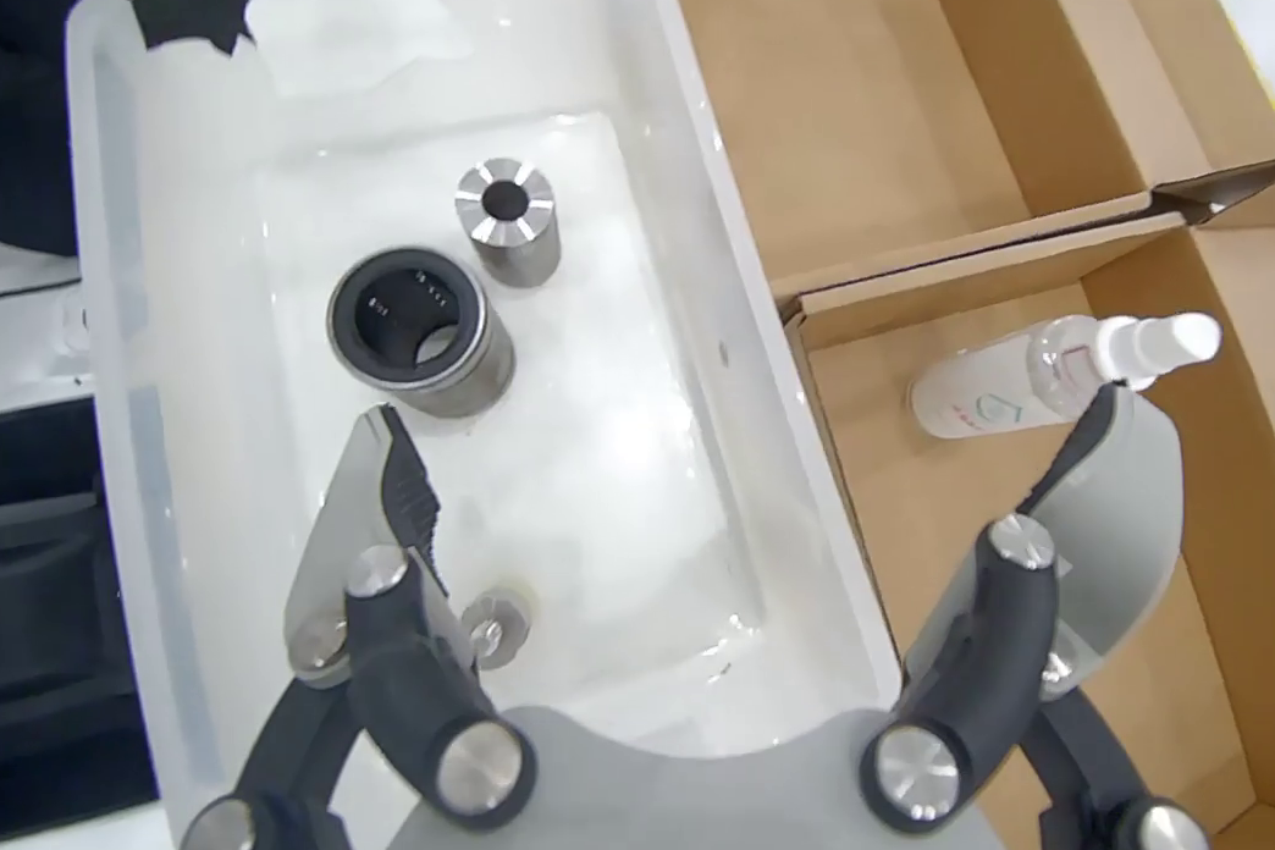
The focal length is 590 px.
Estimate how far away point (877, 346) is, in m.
0.302
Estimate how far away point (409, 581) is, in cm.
8.1
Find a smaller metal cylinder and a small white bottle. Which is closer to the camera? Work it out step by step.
Smaller metal cylinder: pixel (503, 197), depth ≈ 23.3 cm
Small white bottle: pixel (1041, 376), depth ≈ 21.0 cm
Comparison: 21.0 < 23.3
Closer: small white bottle
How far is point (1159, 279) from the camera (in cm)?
29.3
